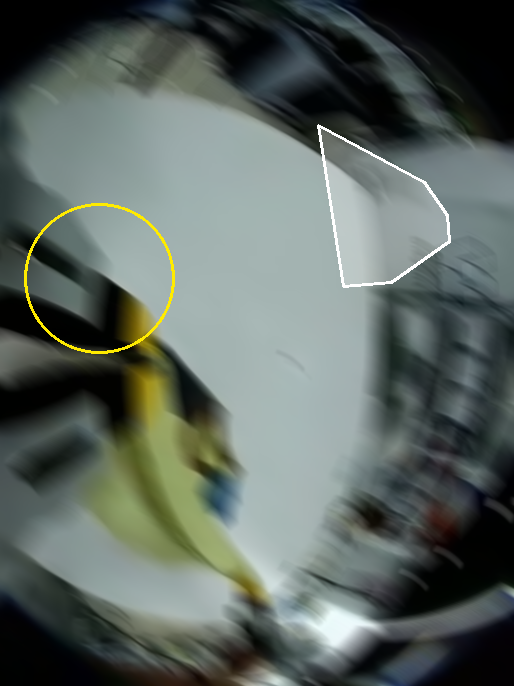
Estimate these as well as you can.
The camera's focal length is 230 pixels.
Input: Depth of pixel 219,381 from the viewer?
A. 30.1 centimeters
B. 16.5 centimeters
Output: A
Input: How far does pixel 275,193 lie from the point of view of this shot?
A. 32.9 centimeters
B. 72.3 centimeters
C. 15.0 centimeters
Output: A
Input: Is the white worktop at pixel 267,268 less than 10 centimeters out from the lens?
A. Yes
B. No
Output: B
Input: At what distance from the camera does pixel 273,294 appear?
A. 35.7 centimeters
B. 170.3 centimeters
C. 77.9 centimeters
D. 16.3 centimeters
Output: A
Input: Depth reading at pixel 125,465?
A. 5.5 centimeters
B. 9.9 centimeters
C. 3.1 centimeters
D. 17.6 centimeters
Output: D
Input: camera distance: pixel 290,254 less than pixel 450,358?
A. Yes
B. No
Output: A
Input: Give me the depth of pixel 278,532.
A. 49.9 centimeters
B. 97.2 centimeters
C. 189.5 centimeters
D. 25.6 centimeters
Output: A
